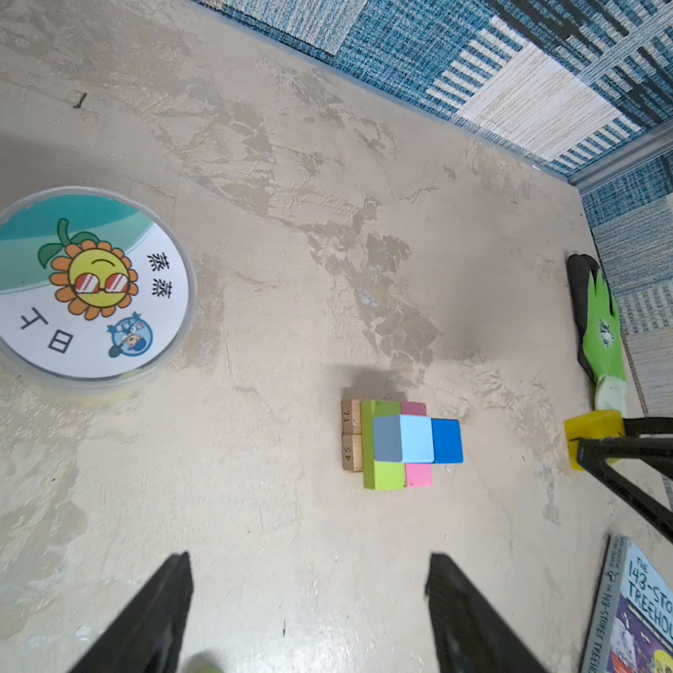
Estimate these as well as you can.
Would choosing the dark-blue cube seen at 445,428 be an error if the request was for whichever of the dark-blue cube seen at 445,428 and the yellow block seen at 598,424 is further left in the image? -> no
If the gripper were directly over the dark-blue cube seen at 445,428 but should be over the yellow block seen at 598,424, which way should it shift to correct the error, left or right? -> right
